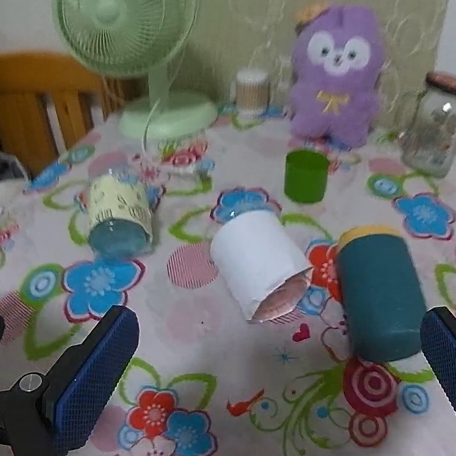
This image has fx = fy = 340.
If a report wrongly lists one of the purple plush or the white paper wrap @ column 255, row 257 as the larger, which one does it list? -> the white paper wrap
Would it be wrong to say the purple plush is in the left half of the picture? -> yes
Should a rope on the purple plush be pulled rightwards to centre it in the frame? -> no
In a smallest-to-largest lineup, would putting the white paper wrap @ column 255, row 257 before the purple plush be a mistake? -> no
